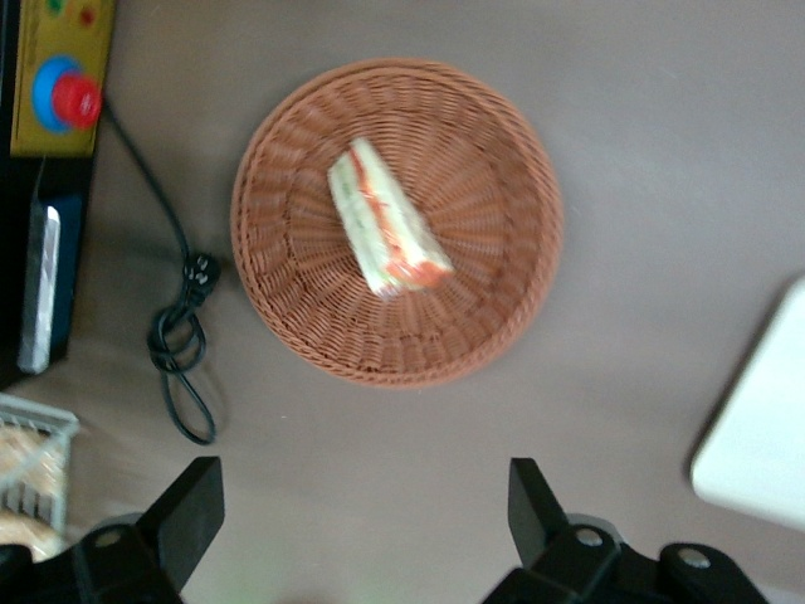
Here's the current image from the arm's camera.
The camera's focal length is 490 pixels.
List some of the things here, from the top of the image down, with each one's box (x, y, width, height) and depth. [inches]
- yellow emergency stop box: [10, 0, 104, 157], 15.5 in
- round wicker basket: [231, 59, 331, 329], 17.8 in
- black power cable: [103, 99, 117, 346], 20.8 in
- wrapped sandwich: [328, 138, 125, 160], 14.5 in
- white plastic basket: [0, 394, 79, 143], 21.5 in
- wrapped bread: [0, 424, 67, 73], 21.2 in
- wrapped bread: [0, 510, 63, 52], 23.4 in

